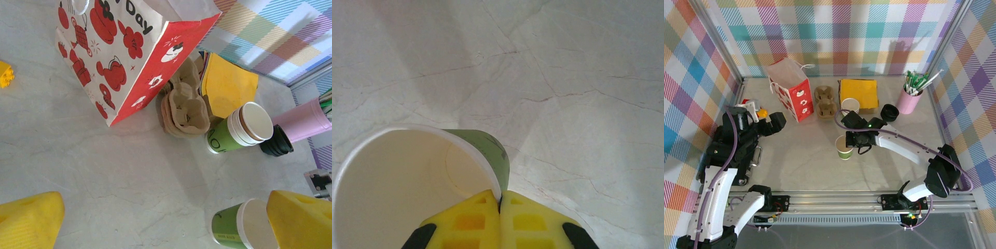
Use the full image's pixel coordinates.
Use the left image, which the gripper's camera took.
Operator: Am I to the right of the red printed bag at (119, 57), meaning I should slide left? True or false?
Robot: True
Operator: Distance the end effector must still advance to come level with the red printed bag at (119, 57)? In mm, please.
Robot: Around 232 mm
